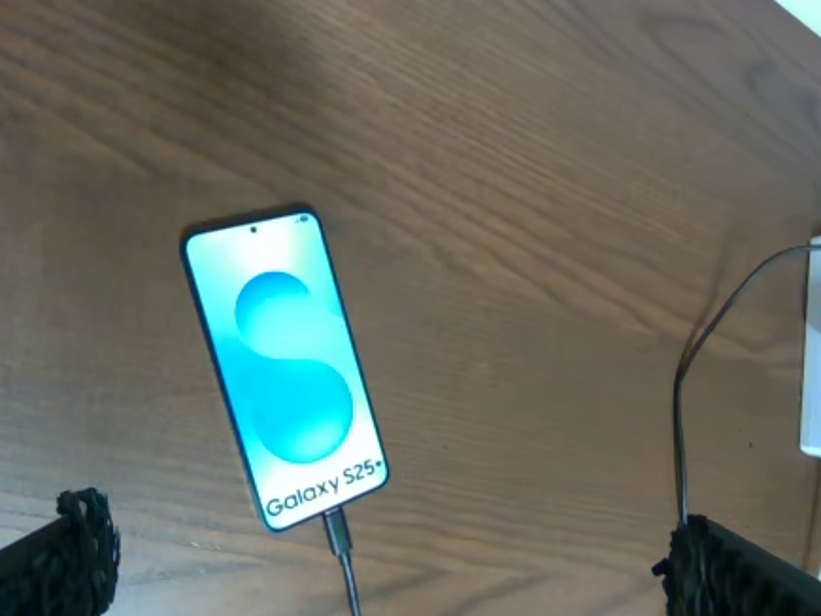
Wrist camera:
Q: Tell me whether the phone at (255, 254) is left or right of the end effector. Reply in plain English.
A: Left!
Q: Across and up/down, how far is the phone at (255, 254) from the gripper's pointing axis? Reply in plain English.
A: It's 2.7 inches left and 1.1 inches down in the gripper's frame.
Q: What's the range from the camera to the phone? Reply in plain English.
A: The camera is 12.3 inches from the phone.
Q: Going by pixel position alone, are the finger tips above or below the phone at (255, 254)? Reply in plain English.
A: The finger tips appear below the phone at (255, 254) in the photo.
